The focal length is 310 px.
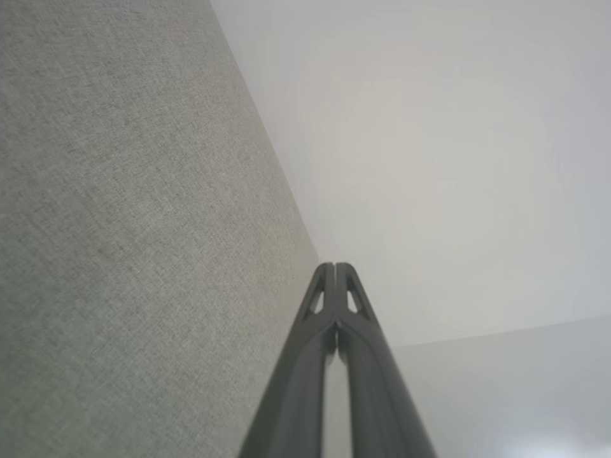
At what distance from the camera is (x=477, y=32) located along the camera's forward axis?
15.93 inches

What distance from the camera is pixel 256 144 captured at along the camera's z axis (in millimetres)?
381

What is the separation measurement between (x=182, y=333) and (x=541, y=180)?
58.4 centimetres

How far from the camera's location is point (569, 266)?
22.46 inches

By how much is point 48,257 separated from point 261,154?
26.5cm

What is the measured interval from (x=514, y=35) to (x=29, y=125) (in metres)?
0.53

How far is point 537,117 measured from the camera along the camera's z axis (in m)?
0.44

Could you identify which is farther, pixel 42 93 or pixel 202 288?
pixel 202 288

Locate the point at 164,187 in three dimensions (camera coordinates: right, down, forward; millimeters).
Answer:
(-94, -27, 219)

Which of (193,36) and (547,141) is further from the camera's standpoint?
(547,141)

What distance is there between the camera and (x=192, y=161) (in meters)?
0.25

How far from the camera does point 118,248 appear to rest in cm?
18.0

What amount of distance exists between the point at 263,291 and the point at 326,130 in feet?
1.24

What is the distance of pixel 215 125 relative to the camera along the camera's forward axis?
0.30 meters

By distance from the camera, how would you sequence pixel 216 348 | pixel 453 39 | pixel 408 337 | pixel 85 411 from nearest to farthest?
pixel 85 411, pixel 216 348, pixel 453 39, pixel 408 337

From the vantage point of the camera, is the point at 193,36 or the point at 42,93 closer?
the point at 42,93

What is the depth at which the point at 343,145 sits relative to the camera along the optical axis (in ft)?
1.92

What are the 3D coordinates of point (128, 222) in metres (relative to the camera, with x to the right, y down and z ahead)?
(-0.101, -0.003, 0.189)

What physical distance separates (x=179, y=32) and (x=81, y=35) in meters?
0.12

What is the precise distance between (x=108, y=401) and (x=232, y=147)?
9.04 inches

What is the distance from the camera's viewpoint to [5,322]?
0.431ft

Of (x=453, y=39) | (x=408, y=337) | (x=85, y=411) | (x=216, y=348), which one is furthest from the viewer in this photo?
(x=408, y=337)

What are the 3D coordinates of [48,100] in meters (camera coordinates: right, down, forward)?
(-0.128, -0.064, 0.162)
